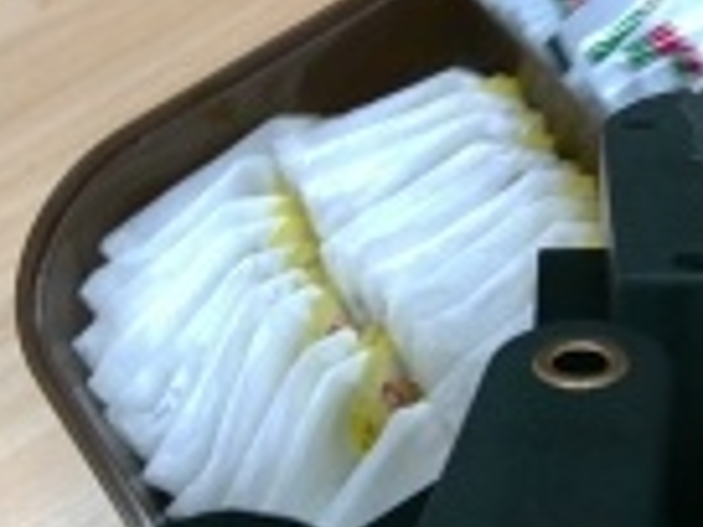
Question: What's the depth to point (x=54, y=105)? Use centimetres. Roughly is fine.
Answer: 35 cm.

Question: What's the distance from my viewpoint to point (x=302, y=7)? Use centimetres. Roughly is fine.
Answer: 35 cm from the camera.

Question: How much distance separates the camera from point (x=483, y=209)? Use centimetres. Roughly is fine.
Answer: It's roughly 26 cm from the lens.

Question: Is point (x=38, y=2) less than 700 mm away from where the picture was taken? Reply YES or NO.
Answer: YES

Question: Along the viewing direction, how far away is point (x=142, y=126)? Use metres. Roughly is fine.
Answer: About 0.26 m from the camera.

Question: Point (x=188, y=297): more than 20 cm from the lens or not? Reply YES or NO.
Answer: YES

